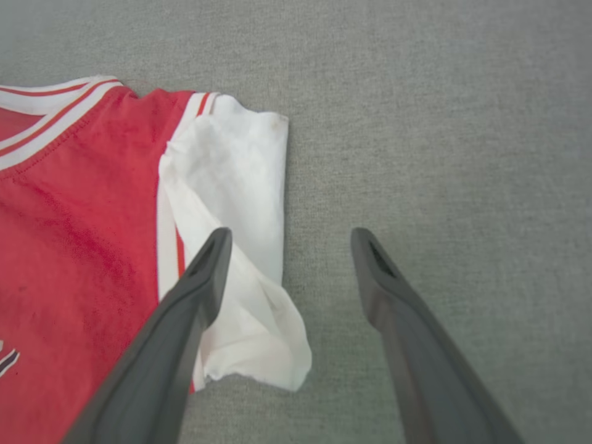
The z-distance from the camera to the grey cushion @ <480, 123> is 158 millimetres.
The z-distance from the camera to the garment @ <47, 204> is 157 millimetres.
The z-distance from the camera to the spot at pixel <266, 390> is 143 millimetres.
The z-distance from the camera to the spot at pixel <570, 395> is 124 millimetres.
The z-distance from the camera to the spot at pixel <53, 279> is 144 millimetres.
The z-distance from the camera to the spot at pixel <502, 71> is 165 millimetres.
